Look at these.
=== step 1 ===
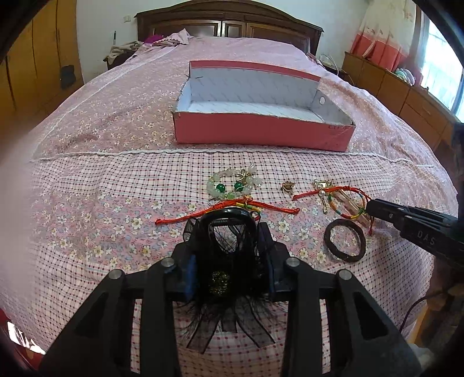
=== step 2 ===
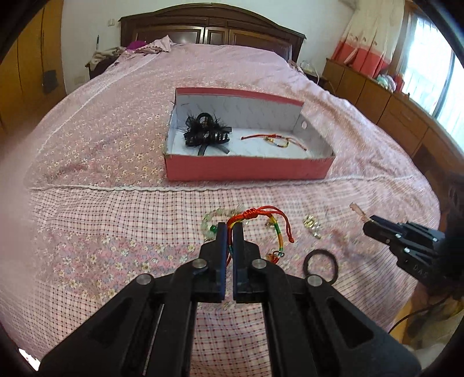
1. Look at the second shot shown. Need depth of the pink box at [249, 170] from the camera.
9.7 inches from the camera.
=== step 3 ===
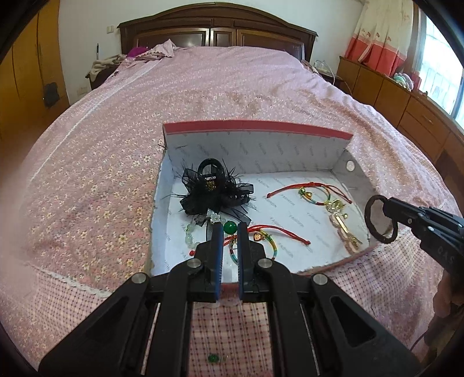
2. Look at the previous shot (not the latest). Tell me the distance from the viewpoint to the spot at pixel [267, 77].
31.5 inches.
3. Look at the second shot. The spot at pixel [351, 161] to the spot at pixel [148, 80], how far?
Close to 29.1 inches.
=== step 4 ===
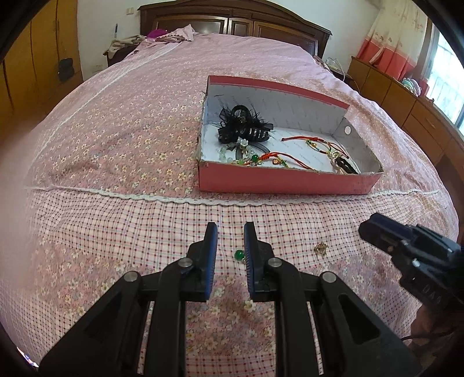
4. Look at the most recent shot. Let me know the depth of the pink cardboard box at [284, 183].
7.6 inches from the camera.
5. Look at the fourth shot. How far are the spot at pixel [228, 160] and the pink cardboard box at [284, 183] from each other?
Roughly 3.2 inches in a straight line.
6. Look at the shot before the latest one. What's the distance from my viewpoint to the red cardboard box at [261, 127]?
It's 8.4 inches away.
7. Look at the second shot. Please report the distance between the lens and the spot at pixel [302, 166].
Estimated at 10.2 inches.
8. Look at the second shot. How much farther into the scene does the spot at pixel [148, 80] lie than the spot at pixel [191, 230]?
The gap is 14.3 inches.
